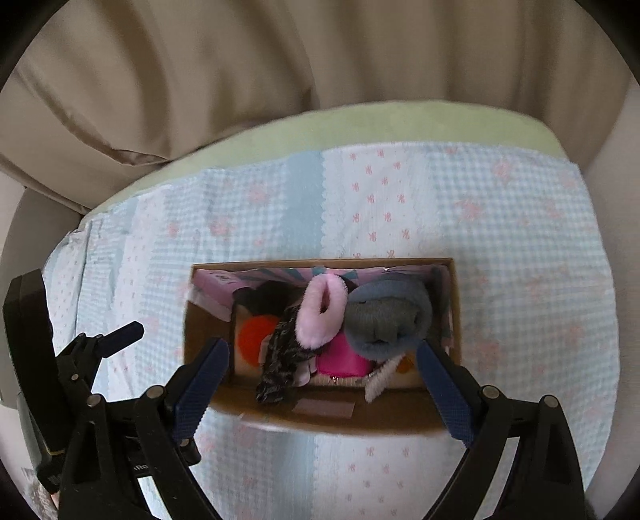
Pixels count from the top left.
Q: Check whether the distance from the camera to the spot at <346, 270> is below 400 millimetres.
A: Yes.
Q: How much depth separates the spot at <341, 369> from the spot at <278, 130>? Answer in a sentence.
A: The front-to-back separation from the spot at <341, 369> back to the spot at <278, 130> is 200 millimetres.
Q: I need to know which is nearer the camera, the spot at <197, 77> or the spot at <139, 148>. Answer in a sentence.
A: Of the spot at <197, 77> and the spot at <139, 148>, the lower depth value goes to the spot at <197, 77>.
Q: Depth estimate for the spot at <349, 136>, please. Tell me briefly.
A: The spot at <349, 136> is at a depth of 411 millimetres.
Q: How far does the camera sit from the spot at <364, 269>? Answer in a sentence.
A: Relative to the camera, the spot at <364, 269> sits at a depth of 246 millimetres.
